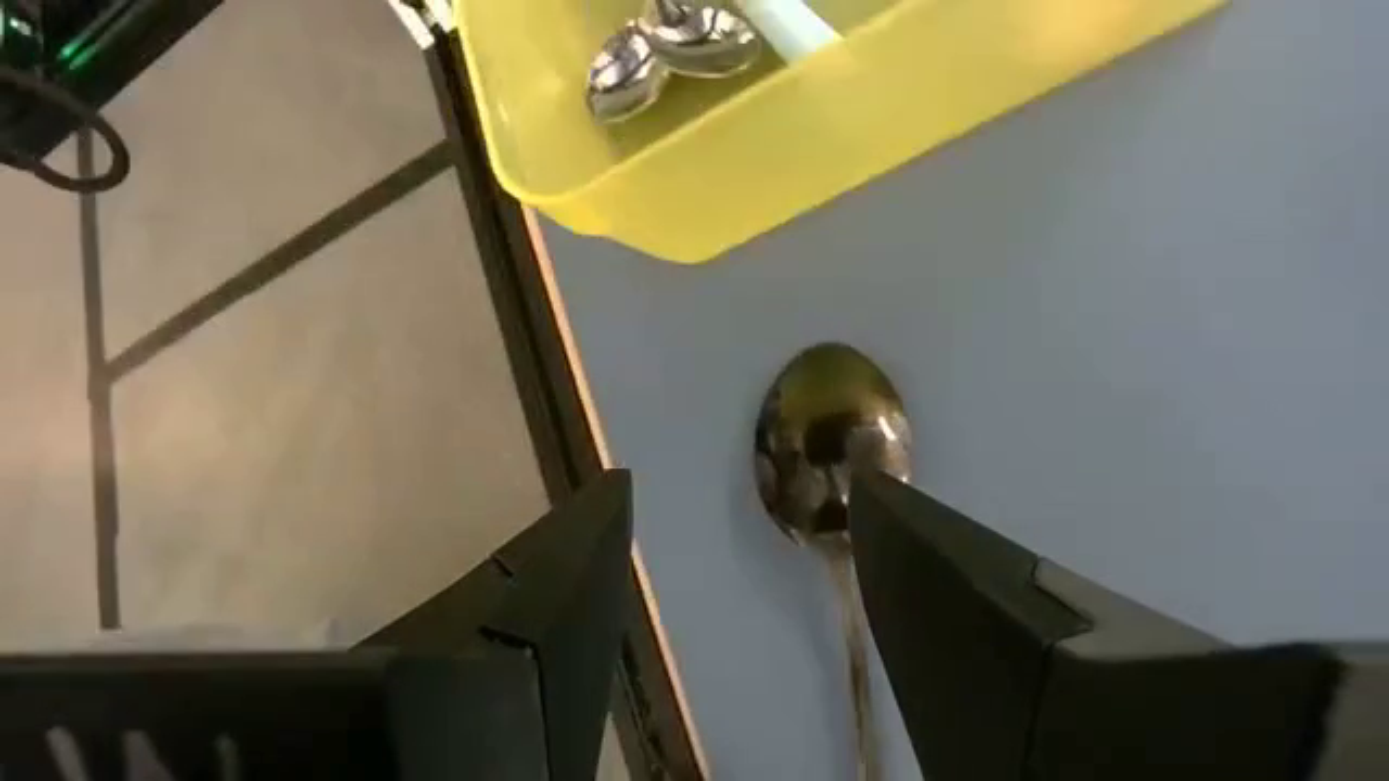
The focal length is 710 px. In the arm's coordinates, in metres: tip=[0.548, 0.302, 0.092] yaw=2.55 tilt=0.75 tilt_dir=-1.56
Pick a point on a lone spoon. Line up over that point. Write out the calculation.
Lone spoon: at (825, 454)
Where the gripper would land: (869, 527)
Error right in the image ≈ -0.006 m
Error up in the image ≈ 0.016 m
Image right, in the arm's axes = (cos(yaw), sin(yaw)) = (cos(2.55), sin(2.55)) = (-0.830, 0.558)
Image up, in the arm's axes = (-sin(yaw), cos(yaw)) = (-0.558, -0.830)
Move = error right × image right + error up × image up = -0.006 × (-0.830, 0.558) + 0.016 × (-0.558, -0.830) = (-0.004, -0.017) m
Goal = tip + move = (0.548, 0.302) + (-0.004, -0.017) = (0.544, 0.285) m
Length of the move = √((-0.004)² + (-0.017)²) = 0.017 m
Lined up before moving (within 0.02 m)? 0.017 < 0.02, so yes
